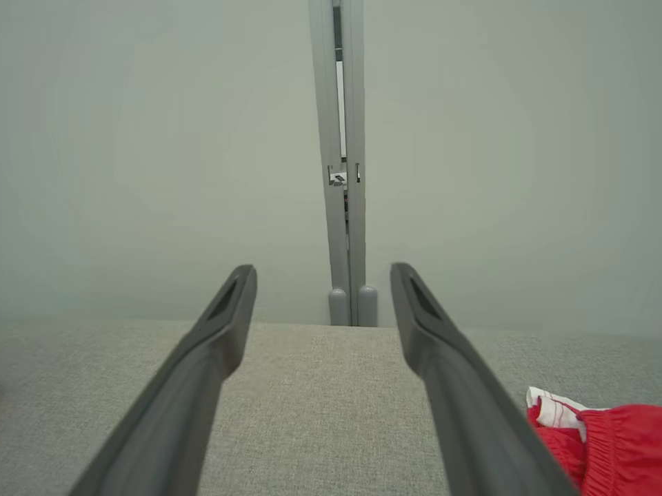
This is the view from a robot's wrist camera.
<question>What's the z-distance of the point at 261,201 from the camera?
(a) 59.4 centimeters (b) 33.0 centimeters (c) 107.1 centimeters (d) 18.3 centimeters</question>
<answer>(a)</answer>
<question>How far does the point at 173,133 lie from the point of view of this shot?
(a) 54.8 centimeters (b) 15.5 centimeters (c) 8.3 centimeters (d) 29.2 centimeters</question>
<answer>(a)</answer>
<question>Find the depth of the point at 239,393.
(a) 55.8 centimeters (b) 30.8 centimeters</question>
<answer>(b)</answer>
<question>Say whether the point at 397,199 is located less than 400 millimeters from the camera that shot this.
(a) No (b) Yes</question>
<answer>(a)</answer>
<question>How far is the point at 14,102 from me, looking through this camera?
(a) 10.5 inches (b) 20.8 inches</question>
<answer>(b)</answer>
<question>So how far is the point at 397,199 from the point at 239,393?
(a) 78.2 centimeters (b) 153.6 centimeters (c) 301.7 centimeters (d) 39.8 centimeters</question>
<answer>(d)</answer>
